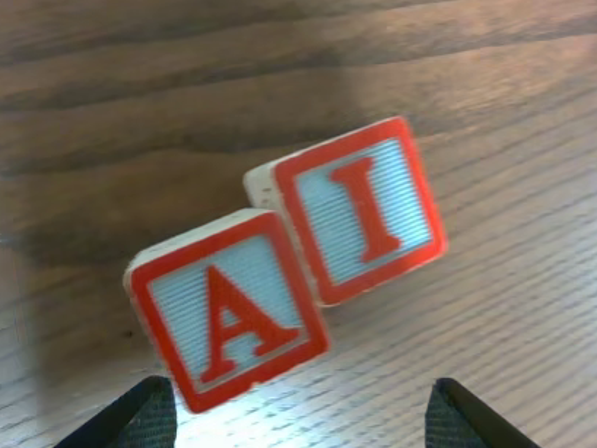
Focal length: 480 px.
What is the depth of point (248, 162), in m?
0.116
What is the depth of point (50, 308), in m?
0.106
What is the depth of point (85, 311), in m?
0.108
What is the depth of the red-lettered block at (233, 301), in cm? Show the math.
True size ≈ 2.9 cm
Opposite edges: (154, 341), (300, 268)
Size in the image = √((300 - 154)² + (341 - 268)²) = 163 px
Distance from the camera = focal length × true size / size in the image = 480 × 2.9 / 163 = 8.5 cm
